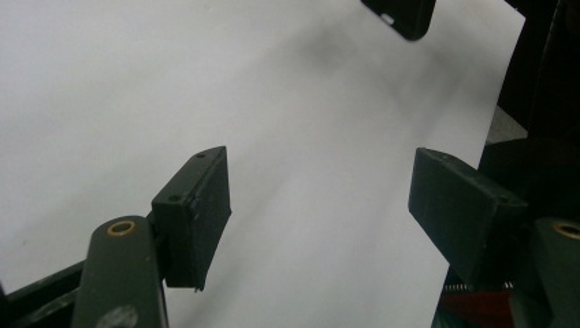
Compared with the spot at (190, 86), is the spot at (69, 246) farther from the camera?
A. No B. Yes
A
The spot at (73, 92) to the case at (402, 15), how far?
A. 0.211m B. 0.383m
A
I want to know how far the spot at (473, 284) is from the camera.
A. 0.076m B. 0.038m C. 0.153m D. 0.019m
A
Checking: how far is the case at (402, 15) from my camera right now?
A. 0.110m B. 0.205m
B
